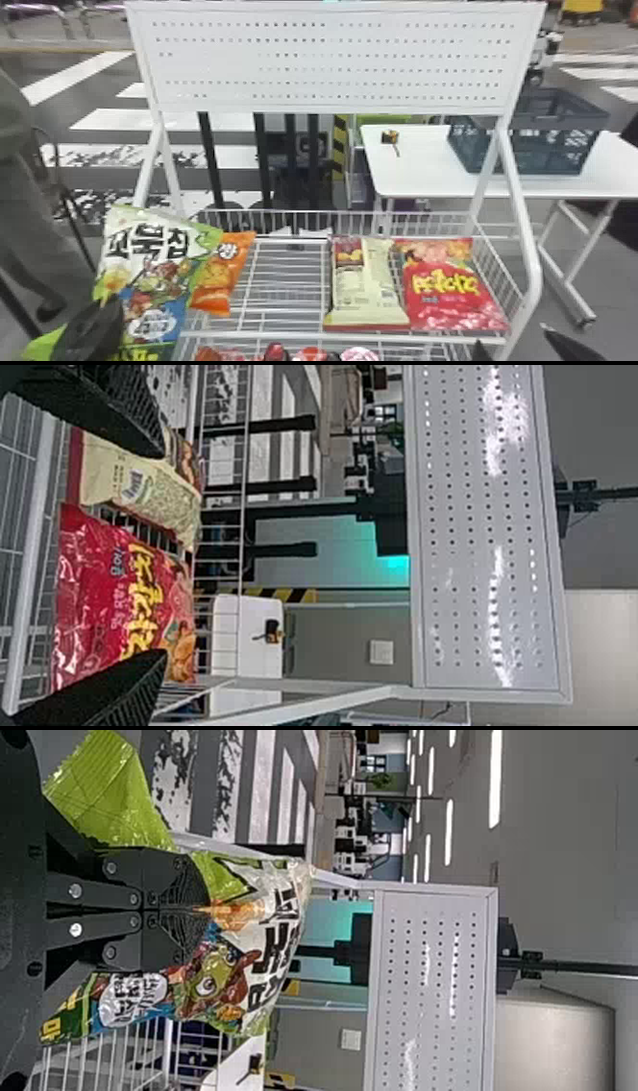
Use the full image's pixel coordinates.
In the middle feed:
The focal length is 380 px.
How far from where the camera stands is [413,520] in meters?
0.533

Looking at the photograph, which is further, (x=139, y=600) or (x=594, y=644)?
(x=594, y=644)

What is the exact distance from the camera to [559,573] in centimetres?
48.8

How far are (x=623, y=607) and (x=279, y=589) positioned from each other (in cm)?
180.3

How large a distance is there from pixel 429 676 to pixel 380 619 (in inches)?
65.15

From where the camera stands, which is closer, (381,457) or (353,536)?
(353,536)

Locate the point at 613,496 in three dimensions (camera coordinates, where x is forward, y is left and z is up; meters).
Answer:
(1.306, -1.011, 0.169)

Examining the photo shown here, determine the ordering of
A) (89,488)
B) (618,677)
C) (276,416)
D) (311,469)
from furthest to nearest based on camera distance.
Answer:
(311,469), (276,416), (618,677), (89,488)

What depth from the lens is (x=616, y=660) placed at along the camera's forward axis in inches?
73.89

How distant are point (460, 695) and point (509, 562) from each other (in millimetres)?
182

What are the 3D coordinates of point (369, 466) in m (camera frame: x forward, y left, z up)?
(9.775, -1.270, 2.013)

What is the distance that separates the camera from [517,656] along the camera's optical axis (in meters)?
0.479

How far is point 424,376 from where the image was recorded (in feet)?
1.911

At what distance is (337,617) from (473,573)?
170.5cm

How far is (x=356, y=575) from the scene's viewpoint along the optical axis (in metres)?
2.210

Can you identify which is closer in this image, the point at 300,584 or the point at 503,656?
the point at 503,656

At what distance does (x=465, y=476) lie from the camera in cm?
53.3

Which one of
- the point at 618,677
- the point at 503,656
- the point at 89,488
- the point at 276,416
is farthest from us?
the point at 276,416

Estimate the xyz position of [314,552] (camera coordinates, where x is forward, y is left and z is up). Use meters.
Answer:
(1.781, 0.022, -0.034)

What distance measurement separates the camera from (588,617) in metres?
1.930

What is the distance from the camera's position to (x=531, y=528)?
50.3 cm

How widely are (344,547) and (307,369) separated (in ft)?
15.822

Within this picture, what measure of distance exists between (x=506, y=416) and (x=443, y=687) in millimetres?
386
